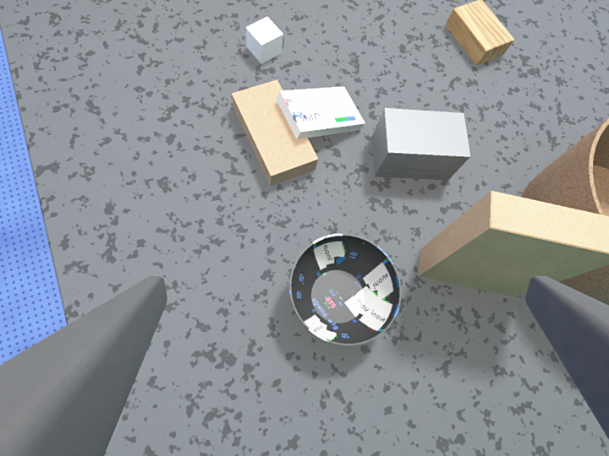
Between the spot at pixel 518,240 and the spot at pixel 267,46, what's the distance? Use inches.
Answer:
12 in.
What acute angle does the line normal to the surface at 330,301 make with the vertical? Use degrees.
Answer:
0 deg.
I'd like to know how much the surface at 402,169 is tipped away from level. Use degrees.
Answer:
90 deg.
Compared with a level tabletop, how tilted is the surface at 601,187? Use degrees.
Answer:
0 deg.
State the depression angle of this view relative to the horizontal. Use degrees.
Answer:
69 deg.
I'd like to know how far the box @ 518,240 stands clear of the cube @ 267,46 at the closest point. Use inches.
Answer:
10 in.
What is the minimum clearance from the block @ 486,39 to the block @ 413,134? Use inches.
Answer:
4 in.
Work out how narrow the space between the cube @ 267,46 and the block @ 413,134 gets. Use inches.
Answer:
5 in.
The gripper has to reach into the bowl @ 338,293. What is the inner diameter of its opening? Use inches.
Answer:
3 in.
